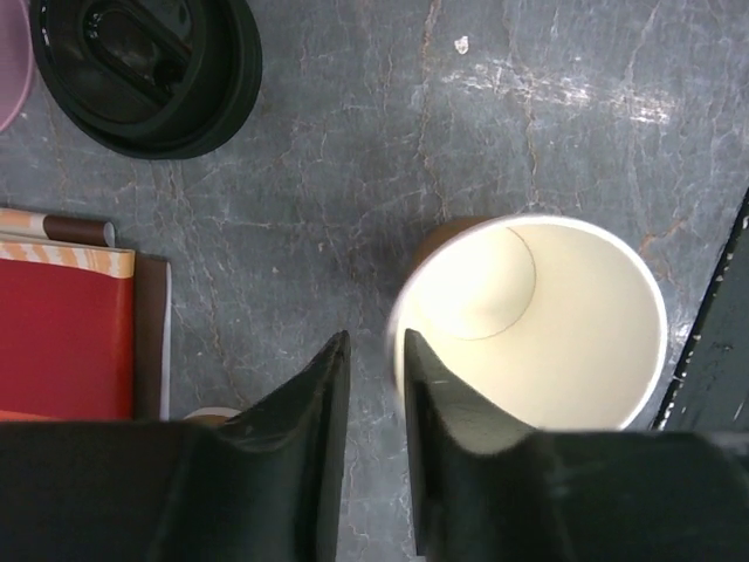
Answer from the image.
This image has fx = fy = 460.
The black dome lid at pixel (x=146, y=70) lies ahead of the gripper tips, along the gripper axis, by 98 millimeters.
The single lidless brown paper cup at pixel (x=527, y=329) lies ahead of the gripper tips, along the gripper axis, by 37 millimeters.
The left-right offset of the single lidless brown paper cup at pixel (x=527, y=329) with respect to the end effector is 69 millimeters right.
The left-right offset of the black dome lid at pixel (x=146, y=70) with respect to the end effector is 91 millimeters left.
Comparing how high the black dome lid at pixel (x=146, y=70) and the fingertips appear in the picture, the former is higher.
